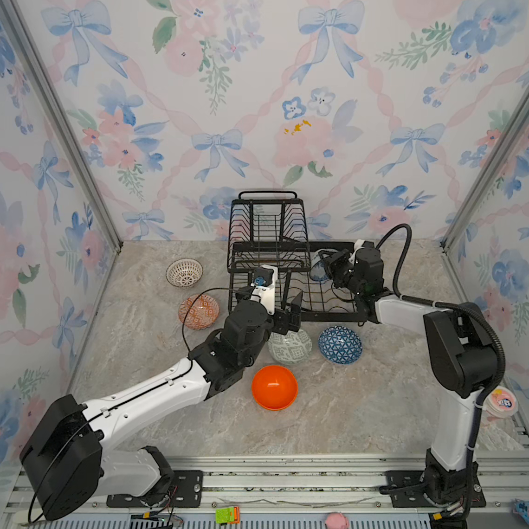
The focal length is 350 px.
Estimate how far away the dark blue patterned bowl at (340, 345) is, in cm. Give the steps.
Edges: (317, 345), (362, 345)
True size ≈ 12.0 cm
Size in the image = 362 - 317 = 45 px
Depth = focal length * true size / size in the image = 350 * 12.0 / 45 = 93.3 cm
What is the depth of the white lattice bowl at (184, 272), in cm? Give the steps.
Edges: (165, 272), (203, 272)
True size ≈ 11.7 cm
Size in the image = 203 - 165 = 38 px
Depth = focal length * true size / size in the image = 350 * 11.7 / 38 = 107.8 cm
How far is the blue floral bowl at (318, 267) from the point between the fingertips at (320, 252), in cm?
4.6
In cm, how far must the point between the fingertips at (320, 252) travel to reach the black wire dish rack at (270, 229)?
15.6
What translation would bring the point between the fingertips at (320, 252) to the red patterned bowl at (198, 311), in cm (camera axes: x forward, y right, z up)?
4.8, -35.5, -17.2
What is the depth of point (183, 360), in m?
0.561
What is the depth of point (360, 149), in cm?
99.2
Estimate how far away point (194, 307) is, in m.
1.027
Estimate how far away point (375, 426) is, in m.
0.844
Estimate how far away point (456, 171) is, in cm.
104.3
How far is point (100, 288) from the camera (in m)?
1.167
